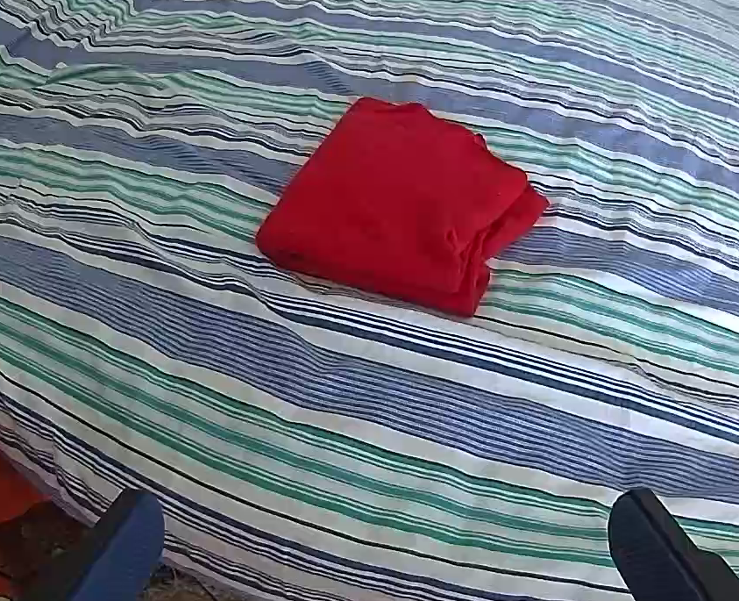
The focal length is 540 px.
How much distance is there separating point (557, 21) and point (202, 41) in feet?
1.84

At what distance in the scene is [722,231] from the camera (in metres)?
0.47

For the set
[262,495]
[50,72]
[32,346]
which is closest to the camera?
[262,495]

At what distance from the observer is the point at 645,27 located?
806 mm

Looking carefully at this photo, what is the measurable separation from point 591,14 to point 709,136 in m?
0.37

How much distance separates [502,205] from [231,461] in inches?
12.26

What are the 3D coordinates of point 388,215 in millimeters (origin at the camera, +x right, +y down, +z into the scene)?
(16, -71, 448)

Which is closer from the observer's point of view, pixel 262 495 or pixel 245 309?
pixel 262 495

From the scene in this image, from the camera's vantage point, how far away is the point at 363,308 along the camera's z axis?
0.41 meters

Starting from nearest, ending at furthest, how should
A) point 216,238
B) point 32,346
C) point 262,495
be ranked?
point 262,495 → point 32,346 → point 216,238

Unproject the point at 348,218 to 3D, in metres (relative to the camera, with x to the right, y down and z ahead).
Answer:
(-0.017, -0.068, 0.447)

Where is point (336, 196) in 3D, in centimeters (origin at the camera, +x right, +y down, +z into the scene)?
(-2.9, -9.1, 46.7)

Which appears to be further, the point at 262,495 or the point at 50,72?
the point at 50,72

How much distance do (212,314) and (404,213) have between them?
0.18m

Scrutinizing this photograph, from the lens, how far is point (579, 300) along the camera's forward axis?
1.362 ft

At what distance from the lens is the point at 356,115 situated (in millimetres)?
560

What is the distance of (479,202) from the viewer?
0.47 m

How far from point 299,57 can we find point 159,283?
40.2 centimetres

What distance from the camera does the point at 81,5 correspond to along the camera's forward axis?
743 millimetres

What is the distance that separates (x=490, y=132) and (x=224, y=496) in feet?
1.48

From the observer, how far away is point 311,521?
0.30 metres

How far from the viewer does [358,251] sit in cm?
42.3

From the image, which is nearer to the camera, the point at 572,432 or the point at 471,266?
the point at 572,432
